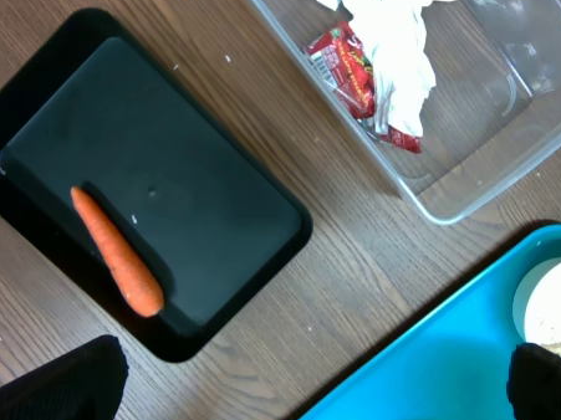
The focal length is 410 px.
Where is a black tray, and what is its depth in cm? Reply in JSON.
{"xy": [91, 123], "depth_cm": 37.0}
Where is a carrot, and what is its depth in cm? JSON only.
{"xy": [141, 291], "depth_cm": 36.4}
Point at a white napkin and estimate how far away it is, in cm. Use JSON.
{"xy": [387, 24], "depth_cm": 34.7}
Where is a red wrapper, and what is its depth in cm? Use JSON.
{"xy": [337, 59], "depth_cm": 34.8}
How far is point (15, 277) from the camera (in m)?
0.38
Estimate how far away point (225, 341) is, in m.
0.40
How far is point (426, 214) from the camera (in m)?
0.29
